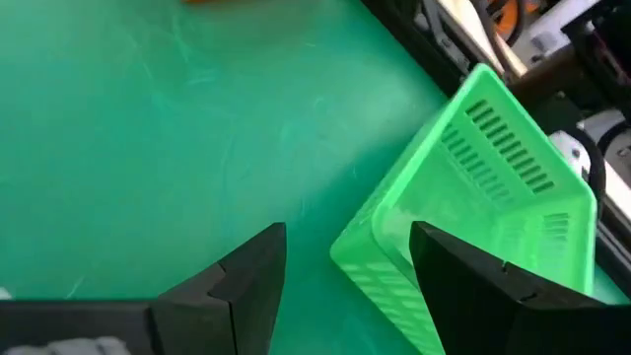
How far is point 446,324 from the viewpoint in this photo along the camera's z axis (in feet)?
0.271

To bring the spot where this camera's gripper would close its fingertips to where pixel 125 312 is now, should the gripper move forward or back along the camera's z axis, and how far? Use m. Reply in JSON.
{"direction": "back", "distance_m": 0.075}

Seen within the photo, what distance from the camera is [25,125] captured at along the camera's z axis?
114mm

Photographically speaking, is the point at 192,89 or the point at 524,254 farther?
the point at 524,254

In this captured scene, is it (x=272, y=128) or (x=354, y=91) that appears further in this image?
(x=354, y=91)

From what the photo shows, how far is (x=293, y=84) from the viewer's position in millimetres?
183

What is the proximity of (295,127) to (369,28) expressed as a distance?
121 mm

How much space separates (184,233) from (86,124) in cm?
5.7

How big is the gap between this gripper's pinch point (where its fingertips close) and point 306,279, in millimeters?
46

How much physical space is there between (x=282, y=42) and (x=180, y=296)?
16.9cm

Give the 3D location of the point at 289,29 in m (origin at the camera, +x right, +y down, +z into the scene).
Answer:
(-0.017, -0.094, 0.199)

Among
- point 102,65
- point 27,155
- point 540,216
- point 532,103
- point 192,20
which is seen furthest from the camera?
point 532,103

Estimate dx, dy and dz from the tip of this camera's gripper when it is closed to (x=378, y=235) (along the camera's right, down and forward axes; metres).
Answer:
(0.011, 0.001, 0.002)

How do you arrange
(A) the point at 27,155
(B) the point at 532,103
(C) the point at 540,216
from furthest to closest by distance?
(B) the point at 532,103 → (C) the point at 540,216 → (A) the point at 27,155

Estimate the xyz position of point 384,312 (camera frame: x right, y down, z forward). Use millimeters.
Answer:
(32, 64, 153)

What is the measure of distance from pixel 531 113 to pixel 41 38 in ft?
0.980

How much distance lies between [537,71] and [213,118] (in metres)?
0.239

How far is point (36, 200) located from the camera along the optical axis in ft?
0.353

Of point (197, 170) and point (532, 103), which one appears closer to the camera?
point (197, 170)

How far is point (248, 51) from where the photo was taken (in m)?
0.177

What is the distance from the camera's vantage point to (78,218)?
0.366ft

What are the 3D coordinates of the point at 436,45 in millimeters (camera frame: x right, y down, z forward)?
(91, -102, 244)

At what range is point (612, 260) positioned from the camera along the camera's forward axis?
25.4 centimetres

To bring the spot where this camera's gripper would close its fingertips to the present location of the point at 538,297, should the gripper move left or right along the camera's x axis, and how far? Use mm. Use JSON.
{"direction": "right", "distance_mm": 30}

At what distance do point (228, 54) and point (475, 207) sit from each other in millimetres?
181

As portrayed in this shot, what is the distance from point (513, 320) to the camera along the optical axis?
0.058m

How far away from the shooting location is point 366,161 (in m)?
0.187
